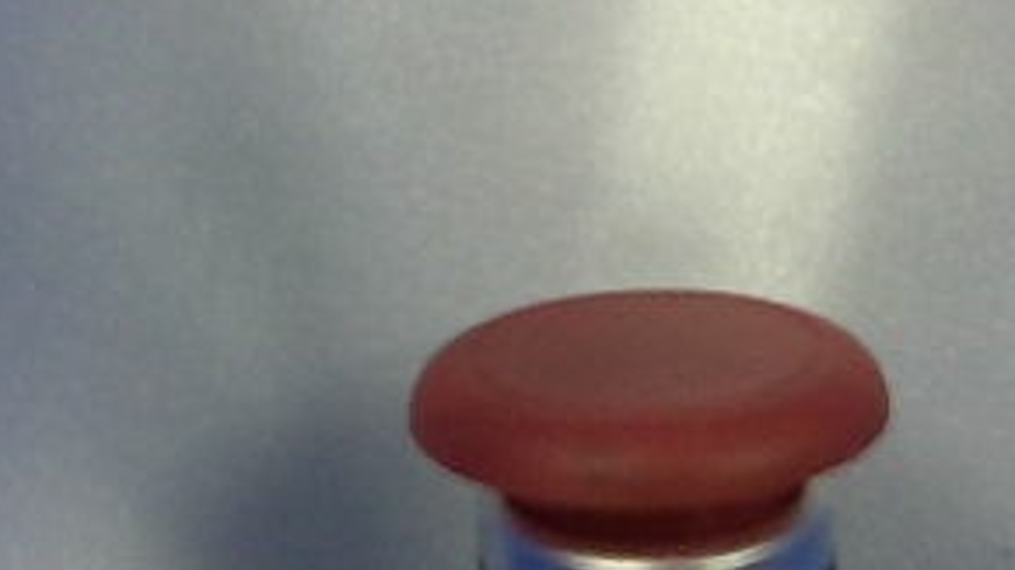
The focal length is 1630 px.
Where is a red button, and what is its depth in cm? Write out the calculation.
Location: (645, 421)
Endpoints: (414, 421), (883, 421)
Size in pixels = 883 - 414 = 469 px
Real size ≈ 3.9 cm
Distance = focal length × real size / size in pixels = 1630 × 3.9 / 469 = 13.6 cm
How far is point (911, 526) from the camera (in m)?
0.169
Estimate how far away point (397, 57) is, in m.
0.161
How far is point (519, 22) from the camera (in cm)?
16.0
